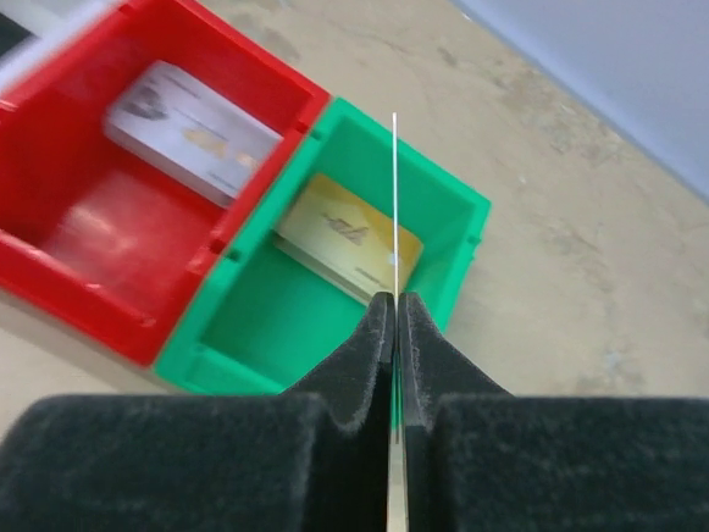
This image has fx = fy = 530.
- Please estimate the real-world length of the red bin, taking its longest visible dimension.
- It measures roughly 183 millimeters.
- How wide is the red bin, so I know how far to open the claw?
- It measures about 120 millimeters.
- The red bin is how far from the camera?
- 298 millimeters, roughly.
